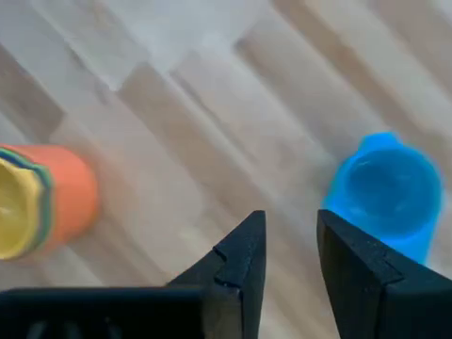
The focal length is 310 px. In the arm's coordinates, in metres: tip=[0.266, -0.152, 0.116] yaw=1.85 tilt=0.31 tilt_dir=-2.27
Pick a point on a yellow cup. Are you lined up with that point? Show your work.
Yellow cup: at (1, 188)
Where the gripper would land: (310, 179)
Gap right in the image ≈ -0.217 m
Gap up in the image ≈ -0.005 m
Image right, in the arm's axes = (cos(yaw), sin(yaw)) = (cos(1.85), sin(1.85)) = (-0.276, 0.961)
Image up, in the arm's axes = (-sin(yaw), cos(yaw)) = (-0.961, -0.276)
Move = gap right × image right + gap up × image up = -0.217 × (-0.276, 0.961) + (-0.005) × (-0.961, -0.276) = (0.065, -0.207) m
Target = tip + move = (0.266, -0.152) + (0.065, -0.207) = (0.331, -0.359) m
Distance to move = √(0.065² + (-0.207)²) = 0.217 m
Lined up (within 0.02 m)? 0.217 ≥ 0.02, so no
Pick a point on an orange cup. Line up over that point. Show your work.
Orange cup: at (74, 194)
Where the gripper would land: (310, 179)
Gap right in the image ≈ -0.173 m
Gap up in the image ≈ -0.011 m
Image right, in the arm's axes = (cos(yaw), sin(yaw)) = (cos(1.85), sin(1.85)) = (-0.276, 0.961)
Image up, in the arm's axes = (-sin(yaw), cos(yaw)) = (-0.961, -0.276)
Move = gap right × image right + gap up × image up = -0.173 × (-0.276, 0.961) + (-0.011) × (-0.961, -0.276) = (0.058, -0.163) m
Target = tip + move = (0.266, -0.152) + (0.058, -0.163) = (0.324, -0.315) m
Distance to move = √(0.058² + (-0.163)²) = 0.173 m
Already lined up (within 0.02 m)? 0.173 ≥ 0.02, so no
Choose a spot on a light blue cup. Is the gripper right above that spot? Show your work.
Light blue cup: at (384, 196)
Where the gripper would land: (310, 179)
Gap right in the image ≈ 0.050 m
Gap up in the image ≈ -0.007 m
Image right, in the arm's axes = (cos(yaw), sin(yaw)) = (cos(1.85), sin(1.85)) = (-0.276, 0.961)
Image up, in the arm's axes = (-sin(yaw), cos(yaw)) = (-0.961, -0.276)
Move = gap right × image right + gap up × image up = 0.050 × (-0.276, 0.961) + (-0.007) × (-0.961, -0.276) = (-0.007, 0.050) m
Target = tip + move = (0.266, -0.152) + (-0.007, 0.050) = (0.259, -0.102) m
Distance to move = √((-0.007)² + 0.050²) = 0.050 m
Lined up (within 0.02 m)? 0.050 ≥ 0.02, so no
